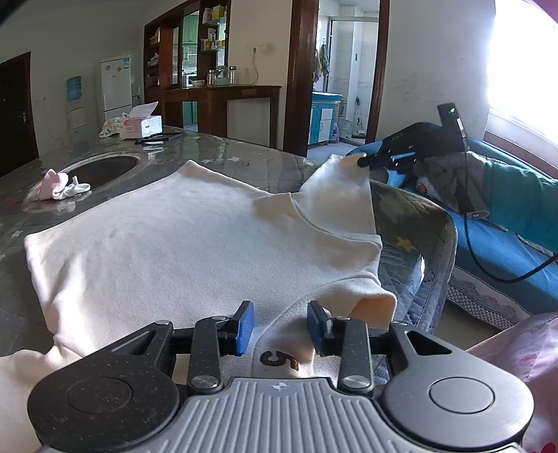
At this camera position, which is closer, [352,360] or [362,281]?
[352,360]

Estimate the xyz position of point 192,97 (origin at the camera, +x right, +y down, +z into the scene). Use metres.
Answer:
(-0.668, -1.120, 1.655)

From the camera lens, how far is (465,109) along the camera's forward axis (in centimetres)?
116.1

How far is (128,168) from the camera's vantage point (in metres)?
0.427

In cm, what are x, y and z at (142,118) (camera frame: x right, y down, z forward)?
(-39.2, -35.7, 59.5)

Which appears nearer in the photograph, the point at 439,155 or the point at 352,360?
the point at 352,360

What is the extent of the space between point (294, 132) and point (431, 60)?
1.389m

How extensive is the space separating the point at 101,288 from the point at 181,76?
4313mm

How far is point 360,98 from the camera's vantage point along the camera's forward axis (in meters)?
3.484

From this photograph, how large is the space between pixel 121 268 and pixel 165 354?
15.6 centimetres

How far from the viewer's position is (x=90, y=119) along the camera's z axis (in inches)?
113.50

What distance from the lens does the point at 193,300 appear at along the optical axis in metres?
0.174

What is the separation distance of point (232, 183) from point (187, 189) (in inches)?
2.42

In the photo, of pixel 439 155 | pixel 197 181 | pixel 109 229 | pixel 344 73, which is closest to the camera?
pixel 109 229

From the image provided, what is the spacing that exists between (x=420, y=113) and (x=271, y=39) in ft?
4.733

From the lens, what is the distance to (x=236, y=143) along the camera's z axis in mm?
551

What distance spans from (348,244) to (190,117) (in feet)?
14.948

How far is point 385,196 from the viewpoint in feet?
1.150

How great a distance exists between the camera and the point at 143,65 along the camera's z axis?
313.2 centimetres

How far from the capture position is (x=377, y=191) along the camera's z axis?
36.1 centimetres

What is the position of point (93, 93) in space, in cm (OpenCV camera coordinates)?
(-289.0, -233.3, 270.3)

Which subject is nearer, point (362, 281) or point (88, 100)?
point (362, 281)

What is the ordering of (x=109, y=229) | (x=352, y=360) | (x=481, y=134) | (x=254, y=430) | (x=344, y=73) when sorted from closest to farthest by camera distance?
(x=254, y=430), (x=352, y=360), (x=109, y=229), (x=481, y=134), (x=344, y=73)
